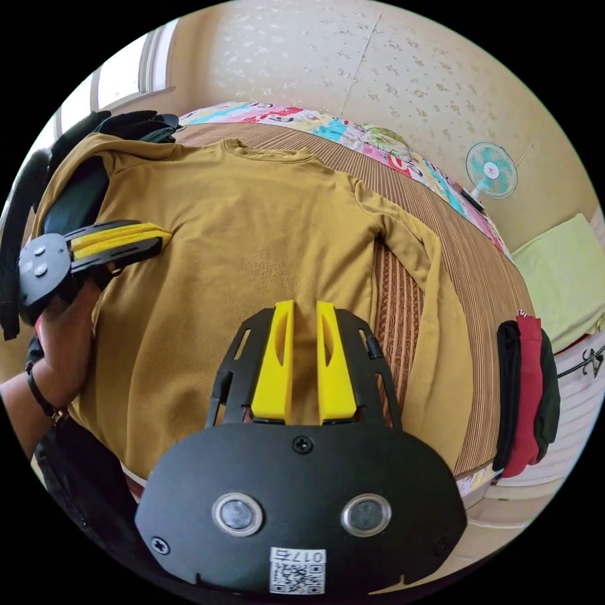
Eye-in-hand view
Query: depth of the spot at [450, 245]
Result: 0.393m
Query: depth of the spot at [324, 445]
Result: 0.045m
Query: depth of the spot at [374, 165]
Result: 0.521m
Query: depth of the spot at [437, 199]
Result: 0.554m
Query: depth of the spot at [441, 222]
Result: 0.445m
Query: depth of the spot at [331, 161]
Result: 0.438m
